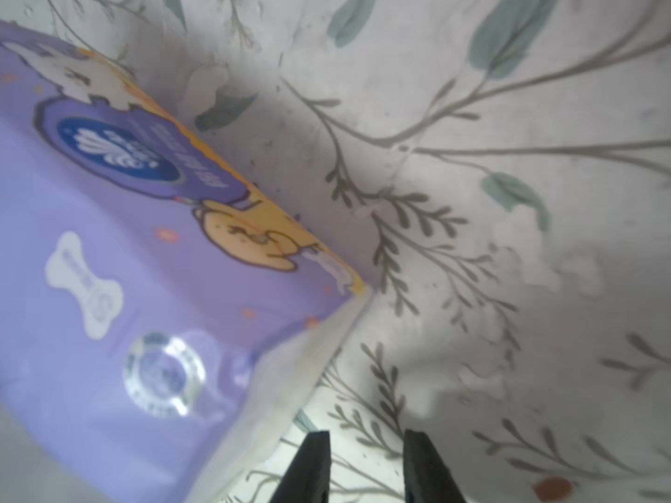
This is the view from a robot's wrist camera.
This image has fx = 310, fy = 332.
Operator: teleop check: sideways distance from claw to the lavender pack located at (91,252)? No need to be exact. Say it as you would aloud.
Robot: left fifty-four millimetres
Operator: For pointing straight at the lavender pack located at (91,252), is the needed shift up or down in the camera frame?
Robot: up
